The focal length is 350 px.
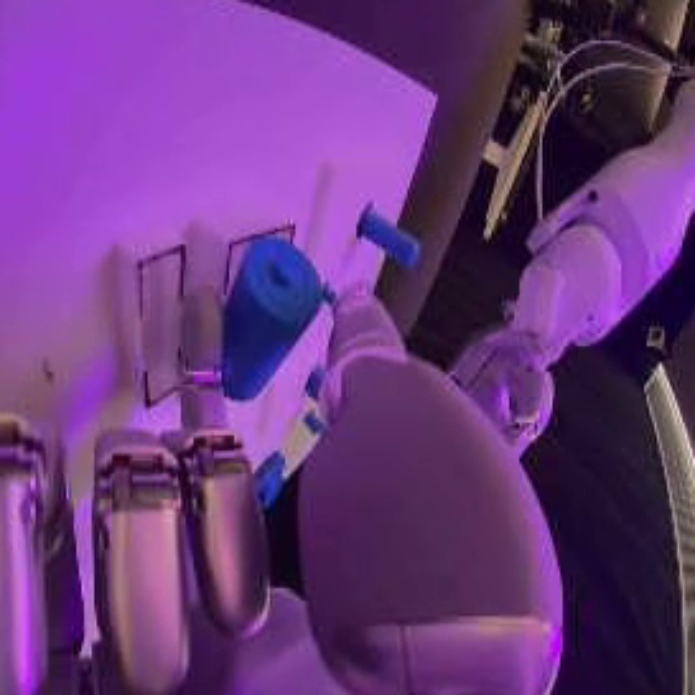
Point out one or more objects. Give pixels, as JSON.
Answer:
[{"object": "blue cylinder", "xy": [271, 314]}]

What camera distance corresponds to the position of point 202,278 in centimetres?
13.0

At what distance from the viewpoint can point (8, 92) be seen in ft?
0.16

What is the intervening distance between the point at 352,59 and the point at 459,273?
5.615 ft

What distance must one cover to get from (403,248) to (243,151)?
0.13 m

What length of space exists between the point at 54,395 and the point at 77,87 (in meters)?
0.08

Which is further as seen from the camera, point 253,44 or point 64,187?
point 253,44

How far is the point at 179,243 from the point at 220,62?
5.6 cm

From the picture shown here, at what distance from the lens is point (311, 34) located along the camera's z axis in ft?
0.43

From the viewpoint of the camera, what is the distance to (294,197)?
0.17 m

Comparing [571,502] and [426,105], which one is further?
[571,502]

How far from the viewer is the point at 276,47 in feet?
0.39

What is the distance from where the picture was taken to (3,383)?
70 mm

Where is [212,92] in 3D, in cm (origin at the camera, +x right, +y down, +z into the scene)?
(-4.3, -7.3, 10.3)

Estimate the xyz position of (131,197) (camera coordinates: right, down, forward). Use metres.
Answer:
(-0.067, -0.041, 0.093)

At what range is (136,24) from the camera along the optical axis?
70 mm

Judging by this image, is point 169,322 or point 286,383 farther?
point 286,383

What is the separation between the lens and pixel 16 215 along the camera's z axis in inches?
2.39
